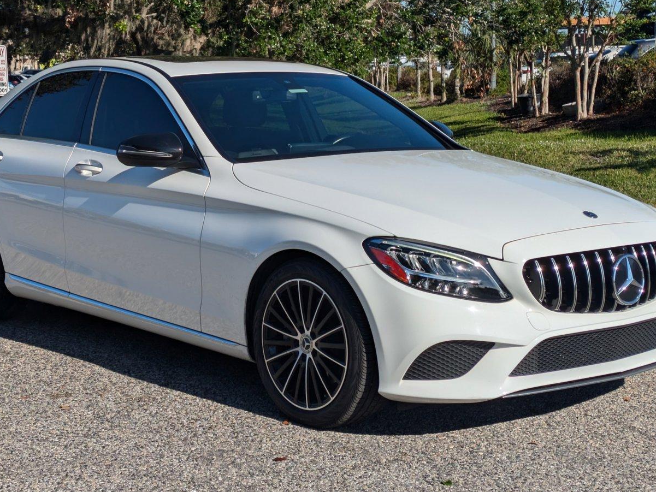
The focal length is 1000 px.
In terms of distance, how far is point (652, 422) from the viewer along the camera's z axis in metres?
4.70

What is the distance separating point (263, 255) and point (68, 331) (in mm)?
2383

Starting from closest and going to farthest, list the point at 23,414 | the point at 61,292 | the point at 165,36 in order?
1. the point at 23,414
2. the point at 61,292
3. the point at 165,36

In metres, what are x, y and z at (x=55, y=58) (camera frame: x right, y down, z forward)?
(-6.62, -4.57, 24.18)

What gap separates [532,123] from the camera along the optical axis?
75.2 ft

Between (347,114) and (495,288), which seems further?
(347,114)

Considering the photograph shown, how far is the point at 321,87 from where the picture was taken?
5.98 metres

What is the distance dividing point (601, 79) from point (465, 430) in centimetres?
1993

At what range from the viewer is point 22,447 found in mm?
4461

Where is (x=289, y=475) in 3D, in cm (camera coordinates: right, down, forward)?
(-16, 94, 411)

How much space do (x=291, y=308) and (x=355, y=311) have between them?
395mm

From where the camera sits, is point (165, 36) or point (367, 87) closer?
point (367, 87)

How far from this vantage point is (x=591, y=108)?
2147 cm

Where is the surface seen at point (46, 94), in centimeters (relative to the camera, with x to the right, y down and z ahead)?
(-181, -97, 639)

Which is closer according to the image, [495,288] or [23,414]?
[495,288]

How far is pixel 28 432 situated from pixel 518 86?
1030 inches

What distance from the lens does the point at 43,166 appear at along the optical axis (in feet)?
19.6

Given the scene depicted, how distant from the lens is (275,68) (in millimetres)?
6042

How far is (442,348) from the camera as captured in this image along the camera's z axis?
13.7ft

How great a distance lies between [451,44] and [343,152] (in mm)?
19974

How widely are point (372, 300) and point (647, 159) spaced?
35.8 ft

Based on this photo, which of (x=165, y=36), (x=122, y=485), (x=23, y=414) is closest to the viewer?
(x=122, y=485)

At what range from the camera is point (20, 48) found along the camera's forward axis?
2295 cm
